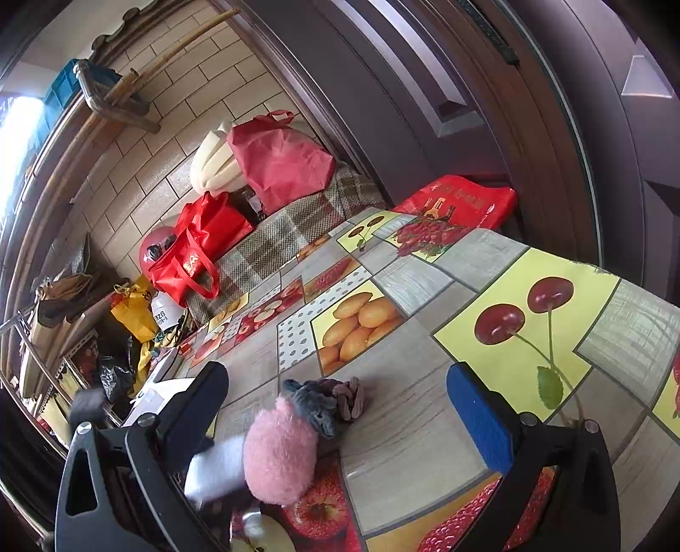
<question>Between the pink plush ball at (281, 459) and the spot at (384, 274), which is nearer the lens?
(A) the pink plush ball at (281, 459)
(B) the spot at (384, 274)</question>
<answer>A</answer>
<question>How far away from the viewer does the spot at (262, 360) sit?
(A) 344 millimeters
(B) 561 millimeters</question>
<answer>A</answer>
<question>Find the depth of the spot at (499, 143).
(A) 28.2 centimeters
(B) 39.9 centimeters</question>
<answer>B</answer>
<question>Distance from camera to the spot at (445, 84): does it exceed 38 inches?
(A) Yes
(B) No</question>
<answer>B</answer>
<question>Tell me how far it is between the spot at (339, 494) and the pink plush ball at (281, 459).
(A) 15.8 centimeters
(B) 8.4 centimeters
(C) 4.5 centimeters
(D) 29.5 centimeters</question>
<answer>C</answer>
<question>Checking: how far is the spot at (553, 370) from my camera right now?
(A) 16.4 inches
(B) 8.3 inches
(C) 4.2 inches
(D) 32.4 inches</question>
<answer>C</answer>
